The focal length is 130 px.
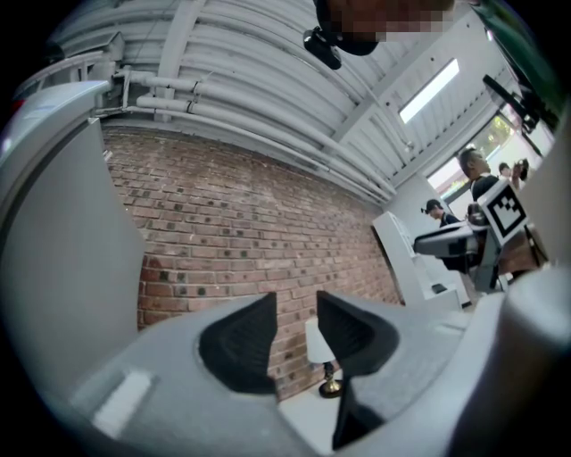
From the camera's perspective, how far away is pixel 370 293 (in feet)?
3.321

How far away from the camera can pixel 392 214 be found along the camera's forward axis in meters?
1.566

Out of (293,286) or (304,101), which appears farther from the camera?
(304,101)

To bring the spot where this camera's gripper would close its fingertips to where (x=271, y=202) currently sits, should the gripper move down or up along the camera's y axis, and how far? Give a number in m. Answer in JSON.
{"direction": "up", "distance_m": 0.224}

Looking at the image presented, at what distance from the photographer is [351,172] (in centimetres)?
160.6

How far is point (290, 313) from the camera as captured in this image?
0.606m

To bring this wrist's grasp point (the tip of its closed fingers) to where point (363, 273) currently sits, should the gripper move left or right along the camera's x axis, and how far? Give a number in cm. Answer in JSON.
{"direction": "right", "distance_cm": 61.7}

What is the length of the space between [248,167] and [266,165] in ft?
0.647

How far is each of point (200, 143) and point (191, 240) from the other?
85.9 cm

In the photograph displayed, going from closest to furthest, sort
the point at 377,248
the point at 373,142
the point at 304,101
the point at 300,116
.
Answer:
the point at 304,101 < the point at 300,116 < the point at 377,248 < the point at 373,142

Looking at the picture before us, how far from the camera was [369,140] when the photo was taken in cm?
161.6

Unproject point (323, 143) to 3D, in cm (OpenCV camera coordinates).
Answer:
(29.4, -82.8, 120.3)

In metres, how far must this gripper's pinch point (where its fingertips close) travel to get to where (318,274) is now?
0.779

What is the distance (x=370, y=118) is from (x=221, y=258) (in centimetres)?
217.4

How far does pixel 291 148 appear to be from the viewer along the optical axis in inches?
47.61

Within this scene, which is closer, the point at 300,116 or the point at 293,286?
the point at 293,286

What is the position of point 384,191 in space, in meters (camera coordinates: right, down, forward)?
(1.681, -0.637, 2.168)

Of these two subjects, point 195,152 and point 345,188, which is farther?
point 345,188

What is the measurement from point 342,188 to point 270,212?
1.349 m

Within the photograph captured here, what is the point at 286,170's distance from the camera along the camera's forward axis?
50.69 inches

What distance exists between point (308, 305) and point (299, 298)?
70 mm

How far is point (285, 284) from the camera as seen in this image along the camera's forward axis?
0.681 m

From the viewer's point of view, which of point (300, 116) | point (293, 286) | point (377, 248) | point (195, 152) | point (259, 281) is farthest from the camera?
point (377, 248)

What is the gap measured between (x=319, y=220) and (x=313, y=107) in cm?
124.6

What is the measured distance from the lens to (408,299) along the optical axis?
1.124m

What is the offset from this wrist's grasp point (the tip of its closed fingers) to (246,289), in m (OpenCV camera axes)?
(-0.226, 0.242, 0.457)

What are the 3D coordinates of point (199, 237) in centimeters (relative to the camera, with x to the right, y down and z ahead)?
(-45.2, 5.8, 56.3)
